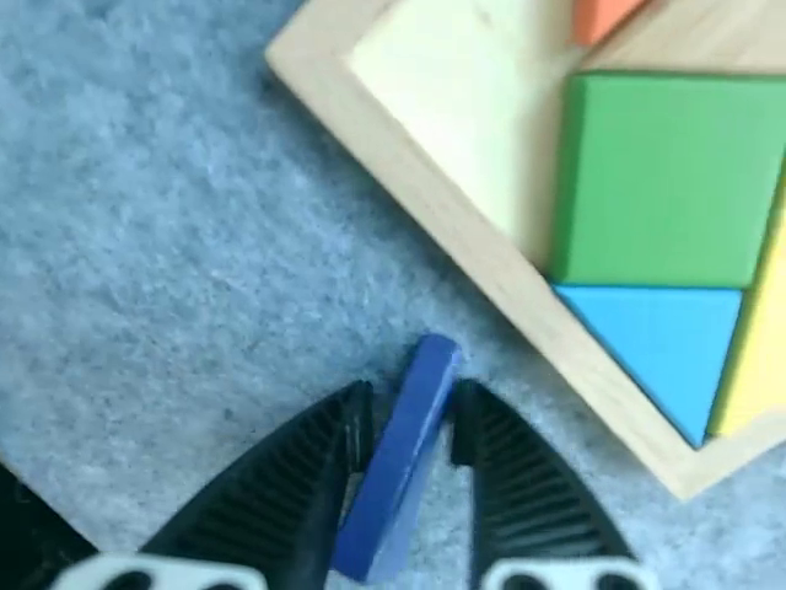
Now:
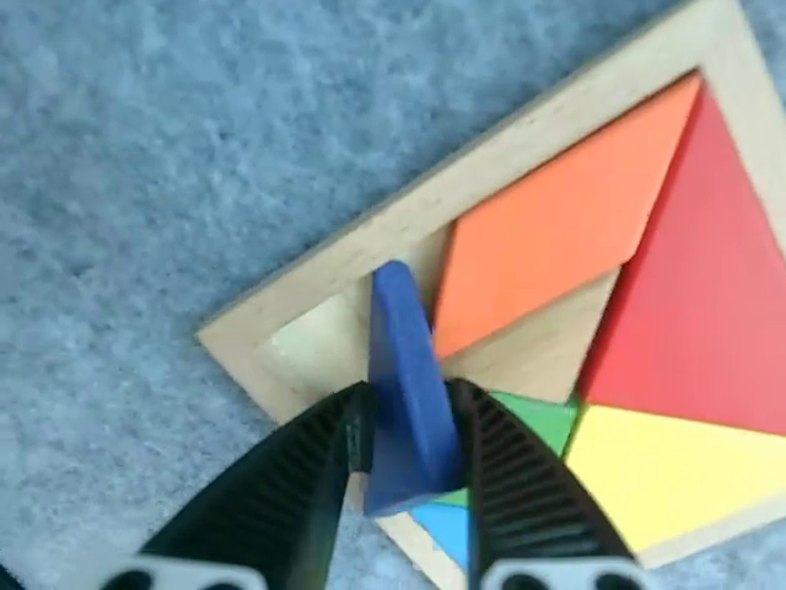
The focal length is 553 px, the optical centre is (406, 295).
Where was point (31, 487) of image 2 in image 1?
[73, 367]
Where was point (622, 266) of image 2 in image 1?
out of view
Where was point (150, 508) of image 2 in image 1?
[225, 376]
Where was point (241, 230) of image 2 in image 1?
out of view
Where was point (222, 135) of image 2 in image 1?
out of view
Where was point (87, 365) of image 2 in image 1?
[127, 160]
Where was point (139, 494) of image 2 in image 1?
[210, 356]
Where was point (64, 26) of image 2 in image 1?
out of view
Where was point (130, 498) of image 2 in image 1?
[199, 364]
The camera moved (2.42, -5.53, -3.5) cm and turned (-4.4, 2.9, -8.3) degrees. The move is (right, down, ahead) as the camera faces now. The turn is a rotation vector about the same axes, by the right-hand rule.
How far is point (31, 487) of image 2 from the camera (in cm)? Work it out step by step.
In image 1: (73, 367)
Lens distortion: small
Without the rotation = (73, 367) rotated by (4.4, -2.9, 8.3) degrees = (31, 274)
Shift in y = 274 - 487 = -213 px
Pixels from centre = 274 - 295 = -21 px
Depth = (focal length · move down - pixels from centre · move ahead) / shift = (553 · (-5.53) - (-21) · (-3.5)) / (-213) = (-3058.09 - 73.5) / (-213) = -3131.59 / (-213) = 14.7 cm
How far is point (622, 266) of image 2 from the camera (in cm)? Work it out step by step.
In image 1: out of view, so can't triangulate
Depth by eye ≈ 10.8 cm
